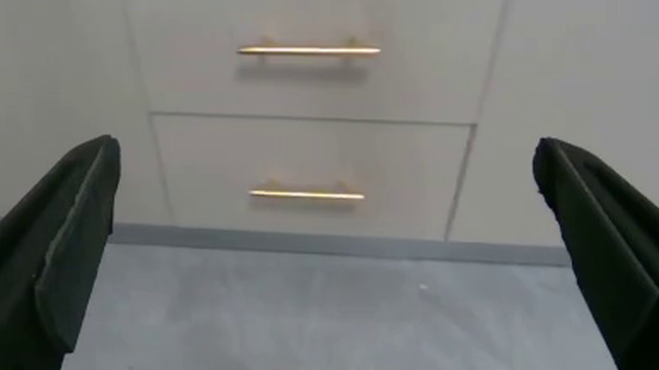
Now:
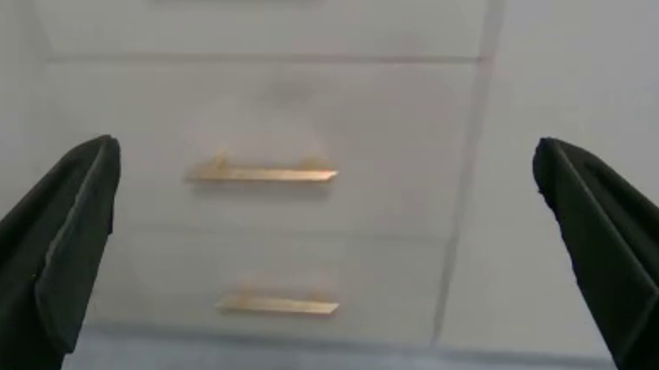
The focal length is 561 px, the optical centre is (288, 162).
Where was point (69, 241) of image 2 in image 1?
on the gripper
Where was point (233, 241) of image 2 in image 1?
[270, 129]
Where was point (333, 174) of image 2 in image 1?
[377, 51]
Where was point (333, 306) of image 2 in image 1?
[358, 197]
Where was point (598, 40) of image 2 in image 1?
out of view
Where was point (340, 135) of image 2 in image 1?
[387, 12]
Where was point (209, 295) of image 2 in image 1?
[238, 191]
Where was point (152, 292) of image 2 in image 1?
[183, 189]
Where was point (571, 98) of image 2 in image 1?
out of view
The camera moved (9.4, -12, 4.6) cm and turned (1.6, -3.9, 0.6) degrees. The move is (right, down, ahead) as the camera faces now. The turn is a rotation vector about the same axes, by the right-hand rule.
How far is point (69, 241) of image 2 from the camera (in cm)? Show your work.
Same point in image 1: it moves with the camera, so can't triangulate
Estimated depth ≈ 10.6 cm
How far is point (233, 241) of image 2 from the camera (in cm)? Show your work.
Same point in image 1: (270, 129)
Lens distortion: small
Corrected for the turn = (270, 129) rotated by (-1.6, 3.9, -0.6) degrees = (308, 145)
Shift in y = 145 - 241 = -96 px
Pixels from centre = 145 - 162 = -17 px
Depth = (focal length * move down - pixels from centre * move ahead) / shift = (561 * (-12) - (-17) * 4.6) / (-96) = (-6732 - (-78.2)) / (-96) = -6653.8 / (-96) = 69.3 cm
